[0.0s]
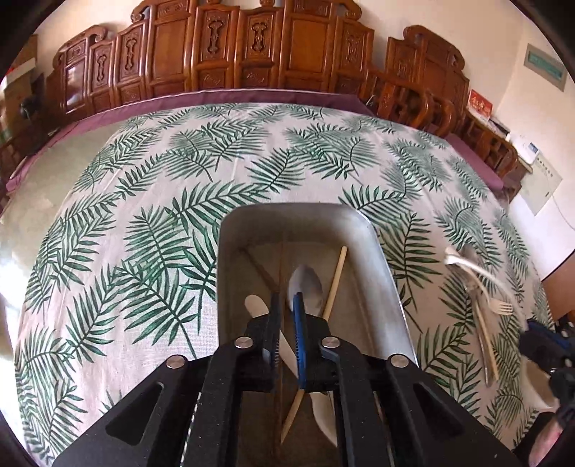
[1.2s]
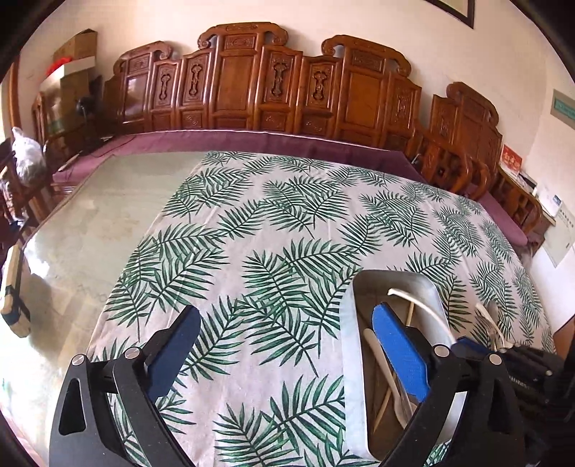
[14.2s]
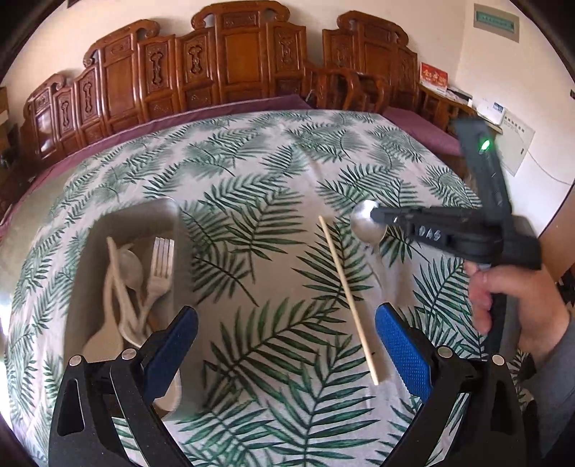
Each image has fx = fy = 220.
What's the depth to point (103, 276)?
18.5 cm
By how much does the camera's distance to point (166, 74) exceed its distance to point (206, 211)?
49.7 cm
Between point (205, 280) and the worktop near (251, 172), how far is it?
19.1 cm
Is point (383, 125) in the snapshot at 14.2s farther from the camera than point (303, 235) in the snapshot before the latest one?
Yes
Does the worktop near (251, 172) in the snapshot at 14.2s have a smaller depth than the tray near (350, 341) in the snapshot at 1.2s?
No
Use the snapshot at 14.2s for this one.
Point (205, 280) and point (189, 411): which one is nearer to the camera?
Point (189, 411)
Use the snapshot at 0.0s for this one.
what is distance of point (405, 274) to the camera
21.4 cm
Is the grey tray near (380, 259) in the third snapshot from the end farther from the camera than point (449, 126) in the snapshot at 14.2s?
No
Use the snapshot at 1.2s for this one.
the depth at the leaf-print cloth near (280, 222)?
36.7 cm
